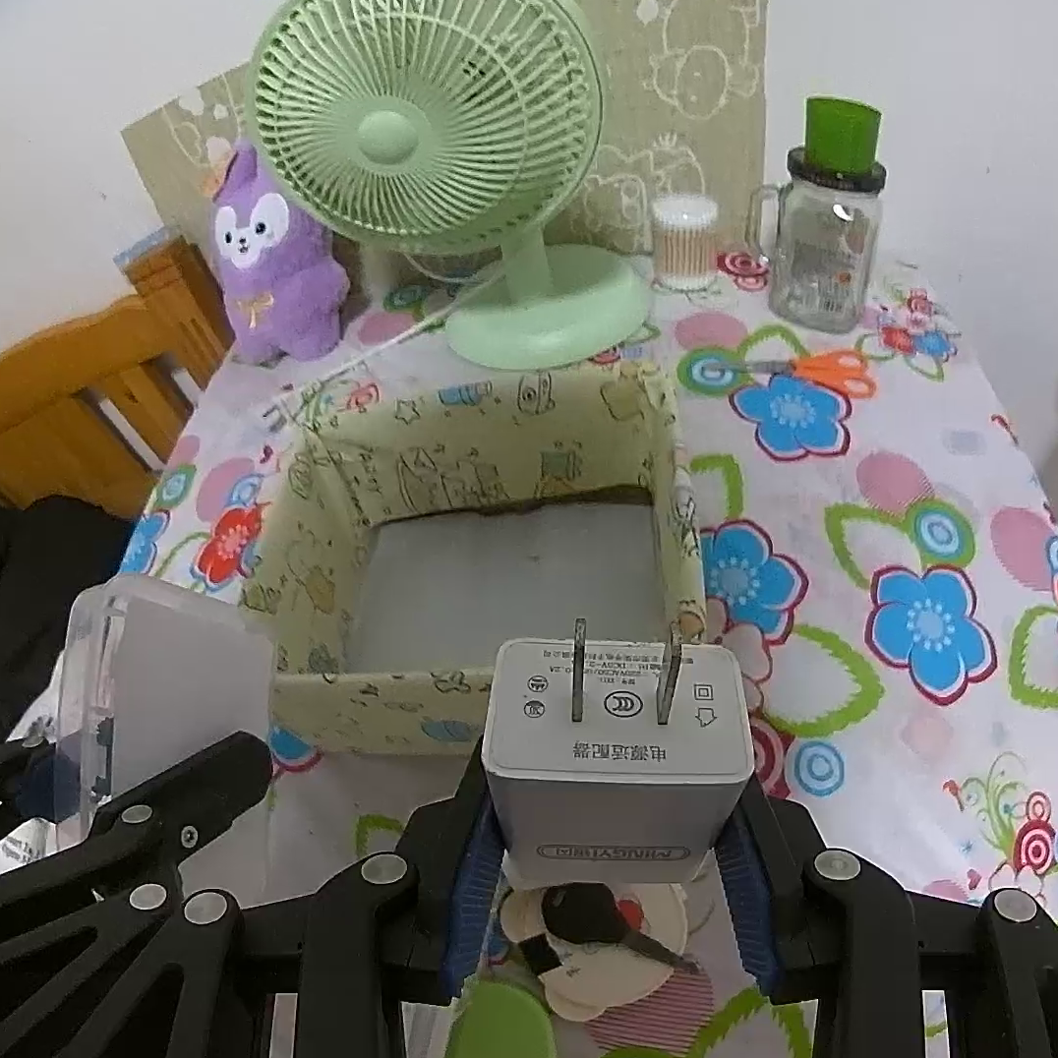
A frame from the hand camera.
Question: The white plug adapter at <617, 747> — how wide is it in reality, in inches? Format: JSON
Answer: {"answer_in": 1.6}

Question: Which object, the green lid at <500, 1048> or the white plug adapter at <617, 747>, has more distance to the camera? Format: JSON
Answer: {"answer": "green lid"}

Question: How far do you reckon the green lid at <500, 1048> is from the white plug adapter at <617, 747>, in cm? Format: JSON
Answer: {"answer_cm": 22.6}

